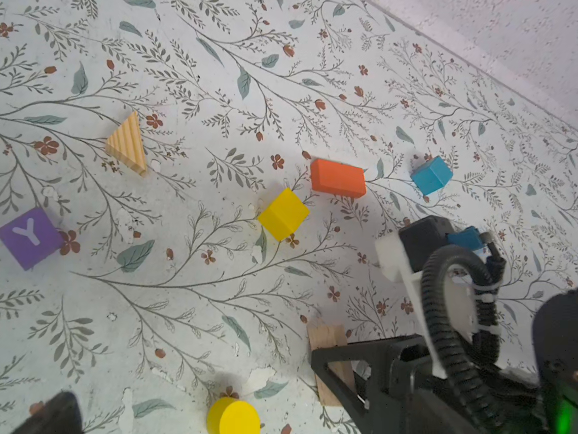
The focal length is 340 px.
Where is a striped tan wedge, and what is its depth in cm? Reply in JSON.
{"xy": [127, 143], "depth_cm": 28.4}
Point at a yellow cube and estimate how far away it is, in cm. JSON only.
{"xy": [284, 214], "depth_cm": 30.4}
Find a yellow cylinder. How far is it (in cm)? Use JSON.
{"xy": [234, 425], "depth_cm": 23.2}
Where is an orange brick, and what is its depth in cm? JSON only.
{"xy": [337, 178], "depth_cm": 36.4}
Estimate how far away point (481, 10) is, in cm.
56.6
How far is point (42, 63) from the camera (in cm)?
29.4
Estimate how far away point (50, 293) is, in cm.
24.2
